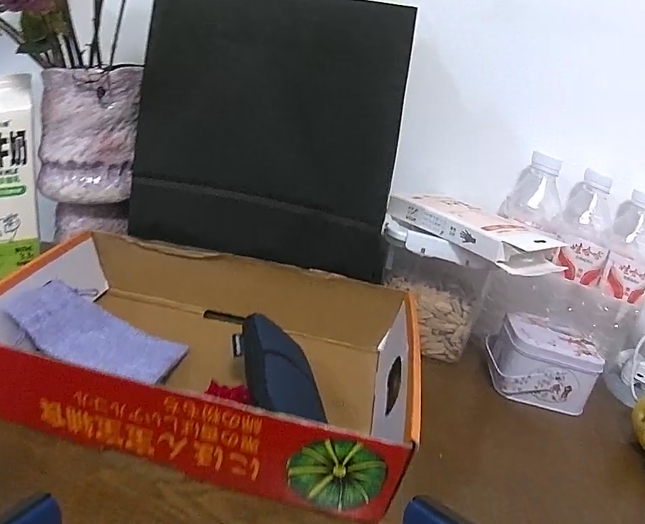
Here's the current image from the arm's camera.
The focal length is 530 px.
which one is more distant point (44, 372) or point (298, 86)
point (298, 86)
Please tell me the depth of point (347, 81) as seen from the camera.
17.2 inches
Are the camera and point (70, 27) separated by more than 33 inches? (Y/N)
N
Point (1, 467) — depth?
10.8 inches
From the camera's viewpoint, is point (181, 173) closer in than point (148, 415)? (Y/N)
N
What's the length of the vector from point (298, 86) to point (148, 415)?
12.0 inches
